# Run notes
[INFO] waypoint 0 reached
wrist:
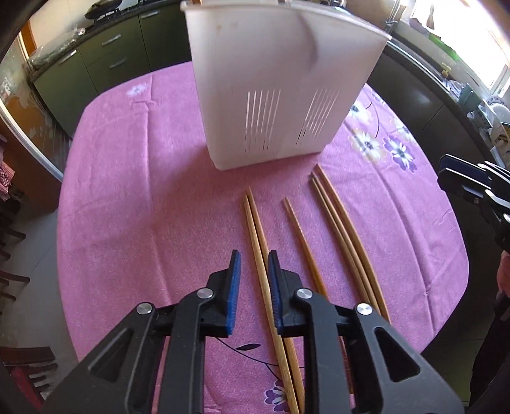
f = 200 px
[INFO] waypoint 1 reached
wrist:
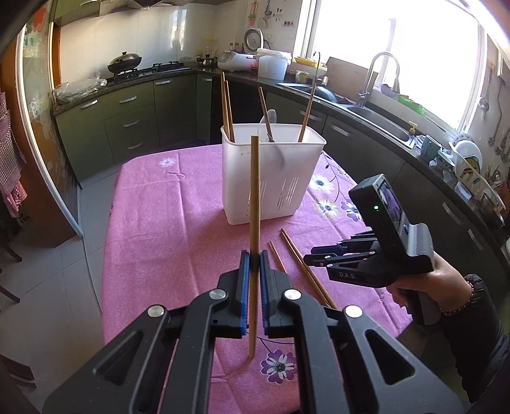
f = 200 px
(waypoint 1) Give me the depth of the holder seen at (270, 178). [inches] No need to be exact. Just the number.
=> 11
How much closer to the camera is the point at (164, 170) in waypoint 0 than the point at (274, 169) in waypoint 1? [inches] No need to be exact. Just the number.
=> 3
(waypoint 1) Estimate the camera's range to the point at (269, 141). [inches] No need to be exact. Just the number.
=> 11
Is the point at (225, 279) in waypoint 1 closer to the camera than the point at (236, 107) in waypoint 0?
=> yes
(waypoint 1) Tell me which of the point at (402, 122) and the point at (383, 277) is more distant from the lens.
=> point at (402, 122)
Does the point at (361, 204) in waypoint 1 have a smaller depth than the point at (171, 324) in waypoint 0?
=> no
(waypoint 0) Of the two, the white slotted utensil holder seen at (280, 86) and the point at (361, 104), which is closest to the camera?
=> white slotted utensil holder seen at (280, 86)
